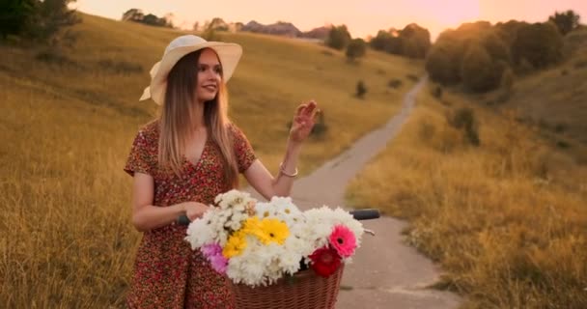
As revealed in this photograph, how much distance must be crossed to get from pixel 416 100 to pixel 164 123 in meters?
61.3

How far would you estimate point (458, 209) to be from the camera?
10133 mm

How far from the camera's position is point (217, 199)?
194 cm

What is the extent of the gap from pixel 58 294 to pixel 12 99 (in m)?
10.9

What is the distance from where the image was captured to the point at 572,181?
21141mm

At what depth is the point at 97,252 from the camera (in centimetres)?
528

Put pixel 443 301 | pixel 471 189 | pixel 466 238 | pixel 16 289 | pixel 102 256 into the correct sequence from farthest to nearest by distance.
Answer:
1. pixel 471 189
2. pixel 466 238
3. pixel 443 301
4. pixel 102 256
5. pixel 16 289

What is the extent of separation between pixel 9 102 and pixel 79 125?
4.92 feet

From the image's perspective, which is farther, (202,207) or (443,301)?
(443,301)

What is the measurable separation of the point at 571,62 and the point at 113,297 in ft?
270

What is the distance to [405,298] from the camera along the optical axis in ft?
22.0

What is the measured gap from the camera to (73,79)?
29016mm

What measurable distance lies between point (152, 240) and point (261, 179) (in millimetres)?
573

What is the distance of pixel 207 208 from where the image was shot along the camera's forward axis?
228 cm

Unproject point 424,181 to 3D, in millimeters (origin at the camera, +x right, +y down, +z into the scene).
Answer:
(2481, 503, 12625)

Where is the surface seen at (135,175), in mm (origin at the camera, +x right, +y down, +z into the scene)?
(-657, 86, 2770)

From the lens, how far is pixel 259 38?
79.9 m

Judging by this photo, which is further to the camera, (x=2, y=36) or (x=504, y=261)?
(x=2, y=36)

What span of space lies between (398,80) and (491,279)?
72615 mm

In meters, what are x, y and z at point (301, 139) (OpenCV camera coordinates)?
(0.03, -0.06, 2.77)

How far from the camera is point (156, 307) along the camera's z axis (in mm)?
2787

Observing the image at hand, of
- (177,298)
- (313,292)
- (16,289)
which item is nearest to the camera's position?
(313,292)

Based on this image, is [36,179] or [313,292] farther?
[36,179]
